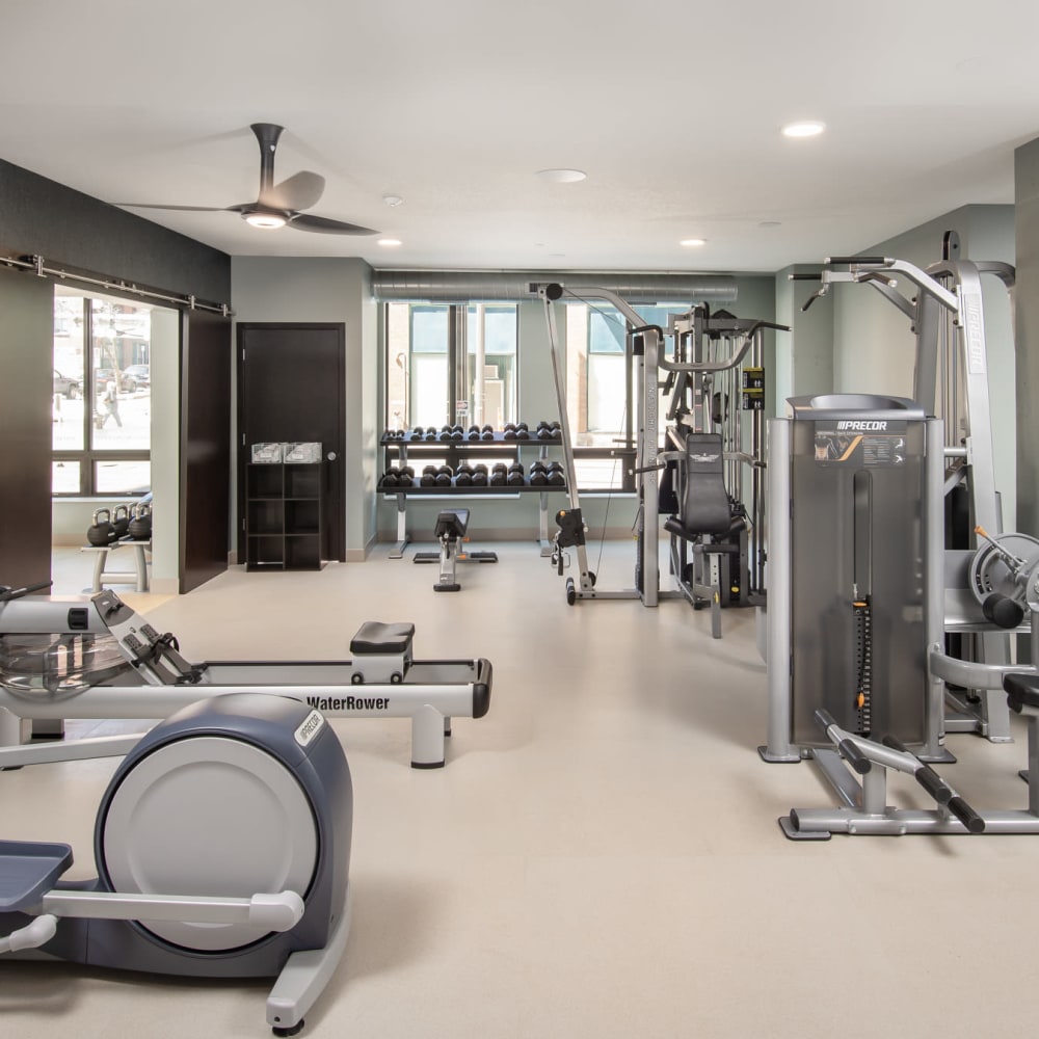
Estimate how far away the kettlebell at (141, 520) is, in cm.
664.8
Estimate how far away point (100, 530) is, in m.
6.469
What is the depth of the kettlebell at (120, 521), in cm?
672.7
